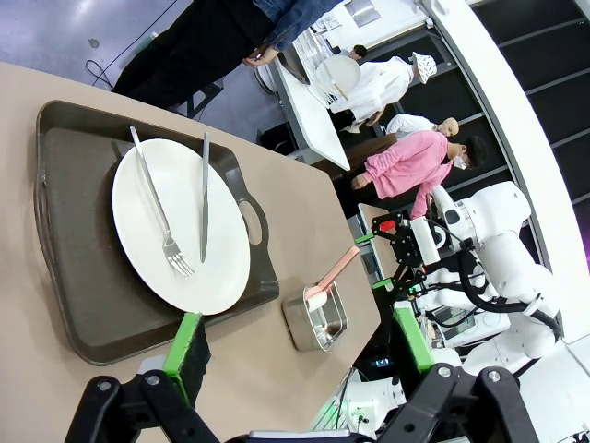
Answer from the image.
Comparing the plate @ (227, 248) and the surface at (478, 326), the more distant object is the surface at (478, 326).
The photo places the surface at (538, 162) at a depth of 11.7 feet.
In this image, the depth of the surface at (445, 228) is roughly 1.7 feet.
Out of the surface at (555, 227) and the surface at (318, 85), the one further from the camera is the surface at (555, 227).
